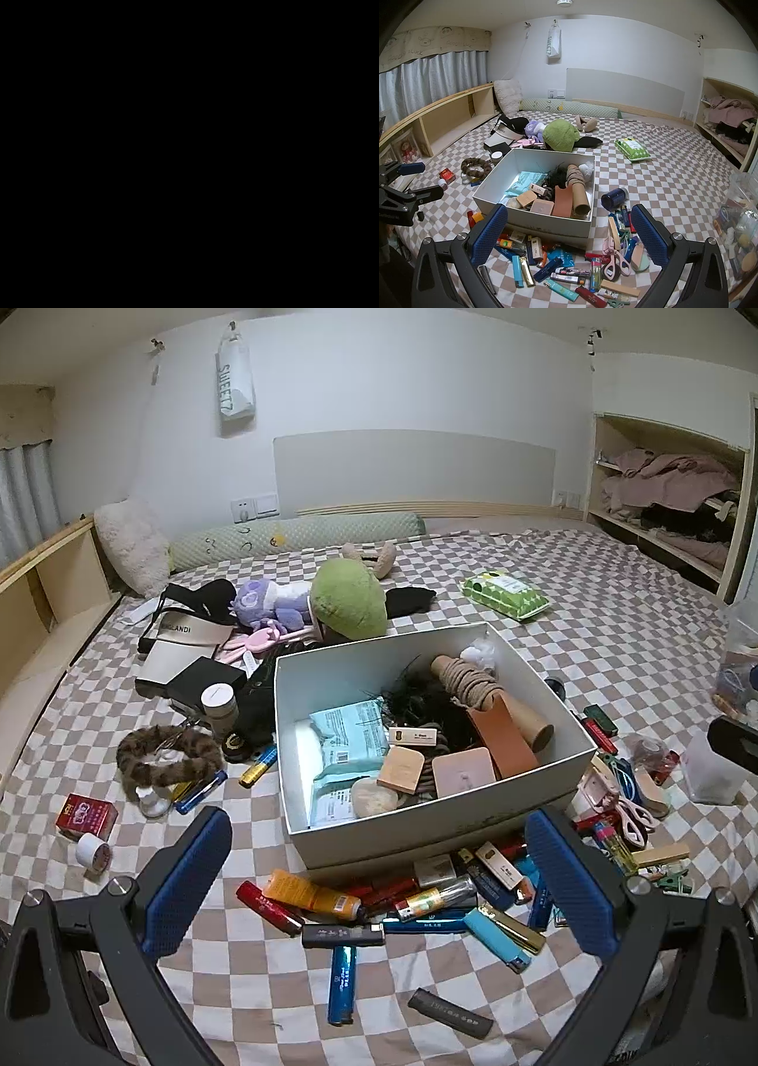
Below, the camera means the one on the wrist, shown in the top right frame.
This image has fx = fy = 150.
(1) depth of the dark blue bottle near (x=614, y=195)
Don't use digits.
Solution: Forty-four centimetres.
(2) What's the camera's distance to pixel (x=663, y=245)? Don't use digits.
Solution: Six centimetres.
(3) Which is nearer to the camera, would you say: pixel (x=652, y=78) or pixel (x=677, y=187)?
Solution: Pixel (x=677, y=187).
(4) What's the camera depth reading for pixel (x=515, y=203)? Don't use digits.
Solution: Thirty-nine centimetres.
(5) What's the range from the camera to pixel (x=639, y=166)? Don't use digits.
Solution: Sixty-five centimetres.
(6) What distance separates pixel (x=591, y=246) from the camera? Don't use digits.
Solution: Thirty-four centimetres.
